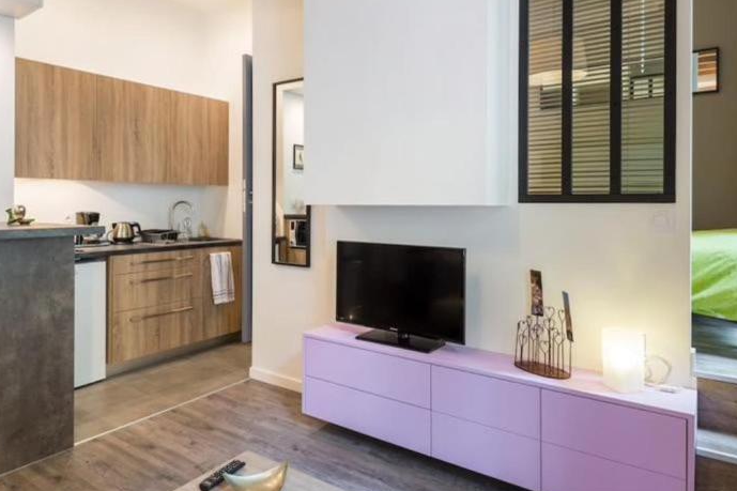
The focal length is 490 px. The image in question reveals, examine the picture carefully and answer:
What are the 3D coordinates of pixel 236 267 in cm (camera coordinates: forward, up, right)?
(459, -20, -124)

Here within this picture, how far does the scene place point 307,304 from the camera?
347cm

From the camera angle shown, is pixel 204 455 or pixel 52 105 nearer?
pixel 204 455

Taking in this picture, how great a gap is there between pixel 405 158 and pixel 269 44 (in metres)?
1.64

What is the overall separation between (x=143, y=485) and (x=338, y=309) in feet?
4.31

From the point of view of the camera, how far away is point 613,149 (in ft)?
7.65

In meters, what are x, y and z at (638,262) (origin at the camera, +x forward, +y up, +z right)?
(2.31, -0.07, 1.22)

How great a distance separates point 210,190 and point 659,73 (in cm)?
405

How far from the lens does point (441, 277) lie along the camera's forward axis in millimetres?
2655

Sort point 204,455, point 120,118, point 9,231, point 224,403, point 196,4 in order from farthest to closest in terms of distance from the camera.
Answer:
point 196,4 → point 120,118 → point 224,403 → point 204,455 → point 9,231

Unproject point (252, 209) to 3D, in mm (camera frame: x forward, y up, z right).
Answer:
(3766, 292, -905)

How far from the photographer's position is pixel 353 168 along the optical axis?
108 inches

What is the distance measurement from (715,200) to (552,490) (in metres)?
2.96

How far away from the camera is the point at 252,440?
283 centimetres

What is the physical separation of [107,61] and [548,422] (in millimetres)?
4347

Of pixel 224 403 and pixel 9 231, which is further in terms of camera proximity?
pixel 224 403

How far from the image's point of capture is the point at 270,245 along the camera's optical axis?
3.60 metres

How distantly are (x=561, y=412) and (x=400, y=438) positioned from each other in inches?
33.8

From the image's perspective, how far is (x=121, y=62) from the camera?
424 cm

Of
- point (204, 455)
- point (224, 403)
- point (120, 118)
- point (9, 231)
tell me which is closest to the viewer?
point (9, 231)

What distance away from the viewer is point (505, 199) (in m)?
2.57

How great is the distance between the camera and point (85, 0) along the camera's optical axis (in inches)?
154

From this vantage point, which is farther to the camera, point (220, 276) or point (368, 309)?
point (220, 276)
